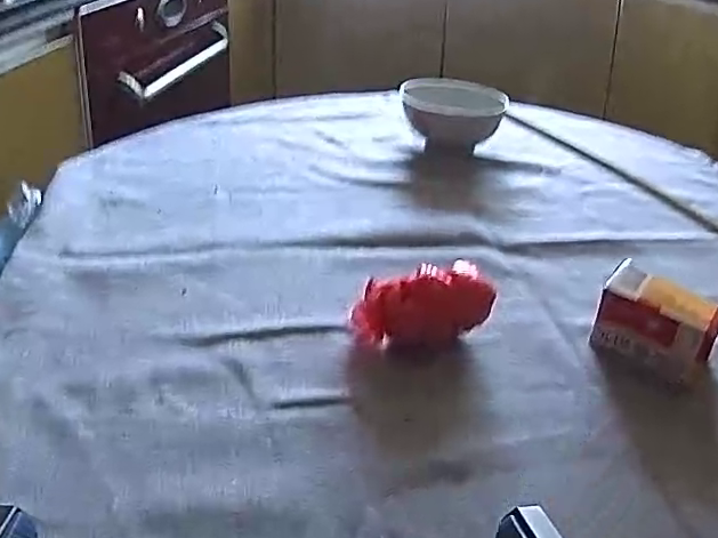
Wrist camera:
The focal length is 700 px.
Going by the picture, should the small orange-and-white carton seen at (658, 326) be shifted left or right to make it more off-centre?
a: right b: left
a
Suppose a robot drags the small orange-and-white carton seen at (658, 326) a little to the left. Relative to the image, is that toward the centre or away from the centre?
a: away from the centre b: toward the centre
b
